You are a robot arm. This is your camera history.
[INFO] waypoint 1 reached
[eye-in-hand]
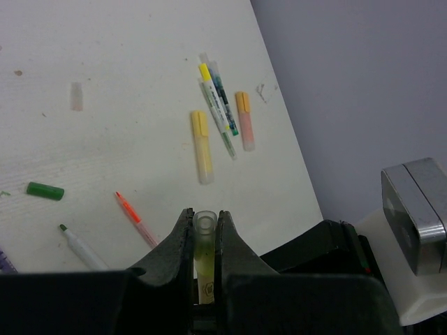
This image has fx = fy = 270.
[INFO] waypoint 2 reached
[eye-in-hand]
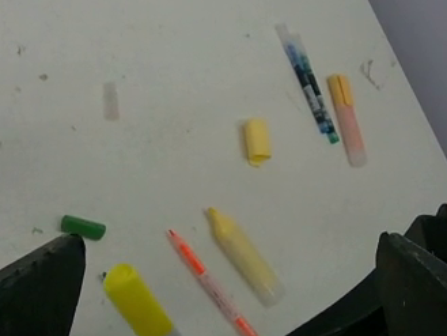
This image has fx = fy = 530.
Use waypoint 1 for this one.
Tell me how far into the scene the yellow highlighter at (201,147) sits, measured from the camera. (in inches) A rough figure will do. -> The yellow highlighter at (201,147) sits about 17 inches away.
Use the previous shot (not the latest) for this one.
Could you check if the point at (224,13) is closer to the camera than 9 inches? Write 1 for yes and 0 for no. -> 0
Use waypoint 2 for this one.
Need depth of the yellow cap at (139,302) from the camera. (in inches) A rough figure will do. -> 7 inches.
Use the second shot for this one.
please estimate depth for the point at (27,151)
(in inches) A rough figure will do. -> Somewhere near 16 inches.
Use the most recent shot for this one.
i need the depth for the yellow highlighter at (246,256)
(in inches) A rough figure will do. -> I'd estimate 18 inches.
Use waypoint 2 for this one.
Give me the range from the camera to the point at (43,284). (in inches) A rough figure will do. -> Roughly 5 inches.
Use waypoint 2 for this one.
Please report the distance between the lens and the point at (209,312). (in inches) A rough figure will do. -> The camera is 17 inches from the point at (209,312).
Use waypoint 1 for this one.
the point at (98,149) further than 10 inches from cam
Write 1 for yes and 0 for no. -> 1
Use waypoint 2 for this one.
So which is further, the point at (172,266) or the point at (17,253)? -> I'd go with the point at (172,266).
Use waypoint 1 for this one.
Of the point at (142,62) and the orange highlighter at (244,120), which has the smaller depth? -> The closer one is the point at (142,62).
